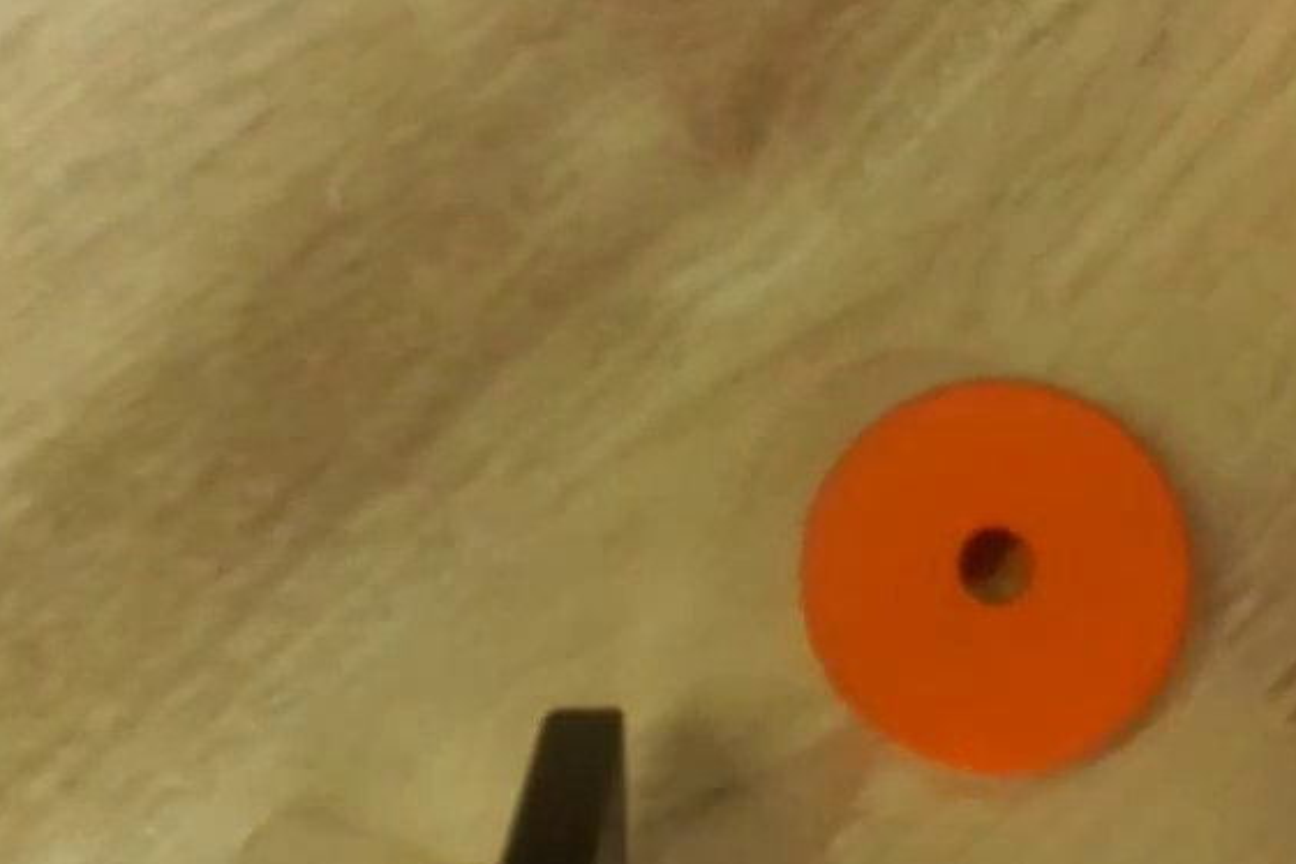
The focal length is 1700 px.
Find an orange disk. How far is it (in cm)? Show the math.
Position in the image: (992, 534)
Edges: (995, 382), (995, 772)
Span in the image = 772 - 382 = 390 px
True span ≈ 3.6 cm
Distance from the camera = focal length * true span / span in the image = 1700 * 3.6 / 390 = 15.7 cm
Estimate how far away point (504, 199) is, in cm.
17.1
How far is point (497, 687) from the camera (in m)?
0.17
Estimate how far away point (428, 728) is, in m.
0.17
